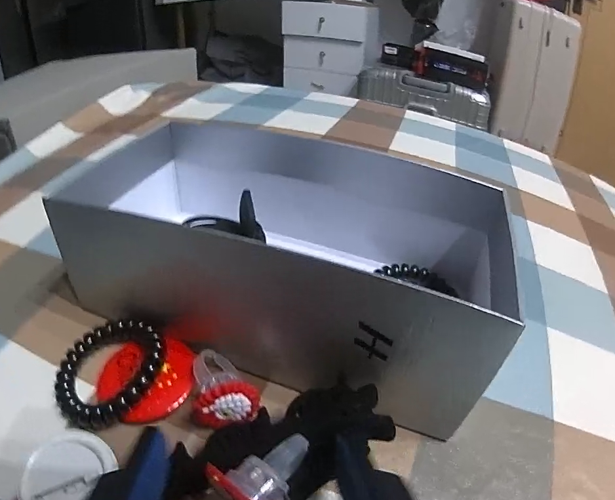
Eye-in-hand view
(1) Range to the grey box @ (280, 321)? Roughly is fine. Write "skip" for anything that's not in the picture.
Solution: 132 millimeters.
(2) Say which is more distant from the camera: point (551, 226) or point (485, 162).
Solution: Point (485, 162).
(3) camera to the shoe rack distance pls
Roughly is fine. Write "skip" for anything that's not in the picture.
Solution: skip
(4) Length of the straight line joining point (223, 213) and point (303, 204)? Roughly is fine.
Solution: 52 millimeters.
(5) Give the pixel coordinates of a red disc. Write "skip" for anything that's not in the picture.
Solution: (168, 392)
